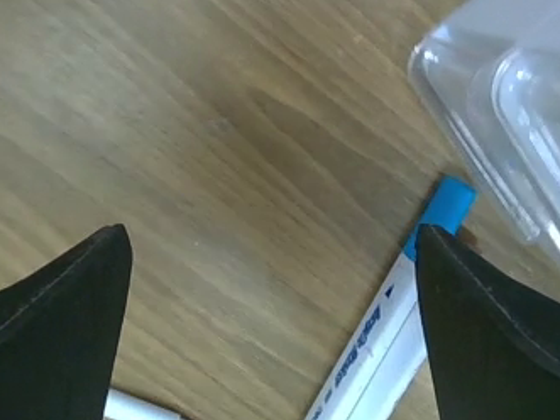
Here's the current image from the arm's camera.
If the image is rotated 180 degrees, which side of the blue cap at pixel column 449, row 207 does the white pen at pixel column 129, row 410 end up on: left or right? -> right
Drawing a vertical line through the white pen at pixel column 129, row 410, how many of the blue cap at pixel column 449, row 207 and the white pen at pixel column 129, row 410 lie strictly to its right in the picture: one or none? -> one
